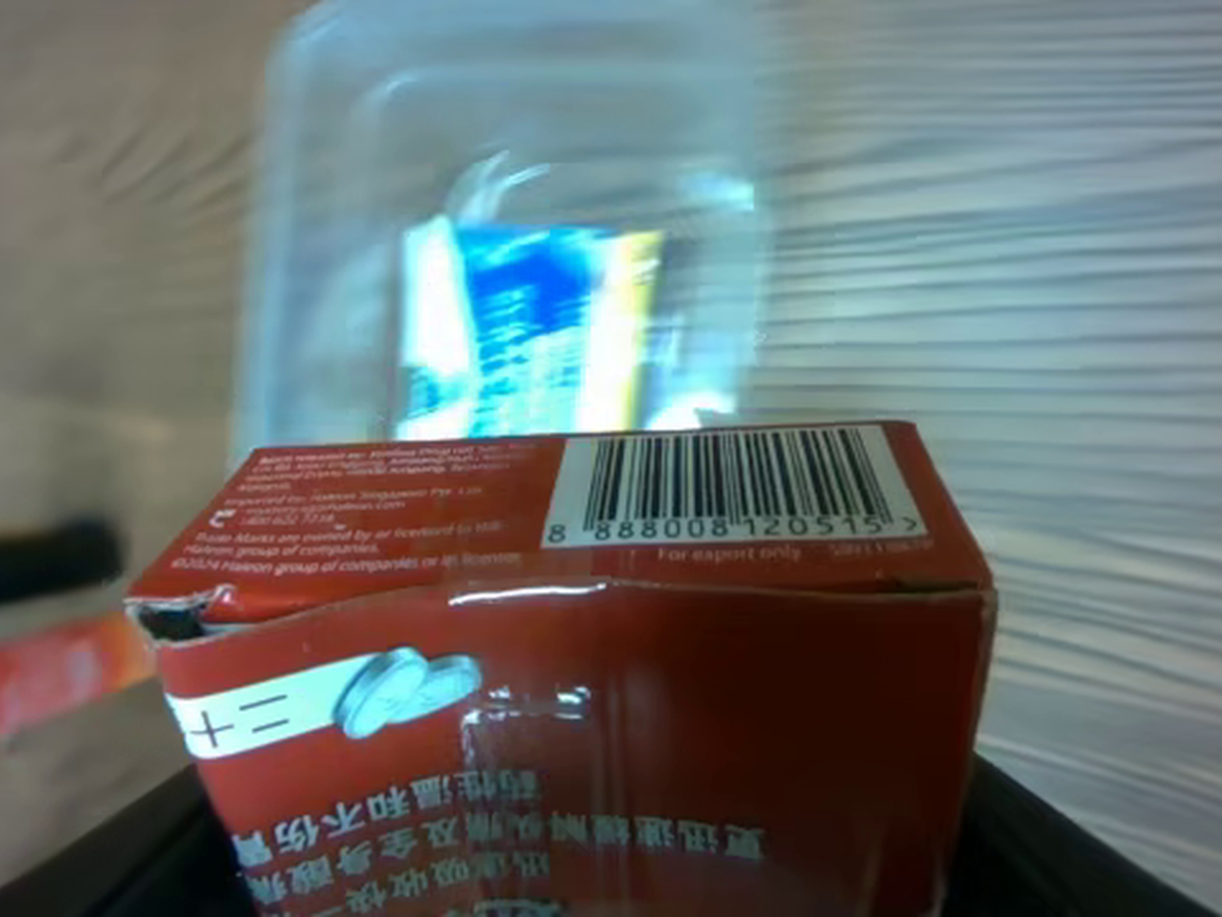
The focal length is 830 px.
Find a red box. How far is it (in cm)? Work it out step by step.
Location: (576, 666)
Edges: (165, 677), (987, 667)
Apparent size = sqrt((987 - 165)^2 + (677 - 667)^2) = 822 px
Physical size: about 5.8 cm
Distance from the camera = focal length * physical size / apparent size = 830 * 5.8 / 822 = 5.9 cm
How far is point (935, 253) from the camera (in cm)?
26.5
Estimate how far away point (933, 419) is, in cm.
26.8
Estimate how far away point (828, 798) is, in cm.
6.3
